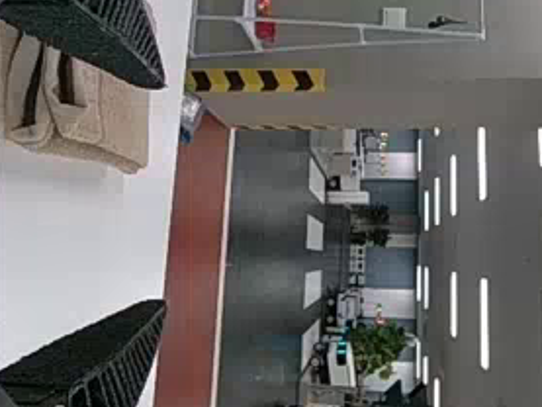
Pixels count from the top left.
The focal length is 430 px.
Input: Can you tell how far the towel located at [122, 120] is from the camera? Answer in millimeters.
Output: 431
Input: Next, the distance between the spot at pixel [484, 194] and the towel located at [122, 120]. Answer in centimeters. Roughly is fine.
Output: 648
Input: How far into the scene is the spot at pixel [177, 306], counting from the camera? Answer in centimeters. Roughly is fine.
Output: 268
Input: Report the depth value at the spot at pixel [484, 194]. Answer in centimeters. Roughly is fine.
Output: 598
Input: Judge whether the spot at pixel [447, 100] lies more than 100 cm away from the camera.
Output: Yep.
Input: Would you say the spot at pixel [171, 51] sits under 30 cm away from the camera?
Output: Nope.
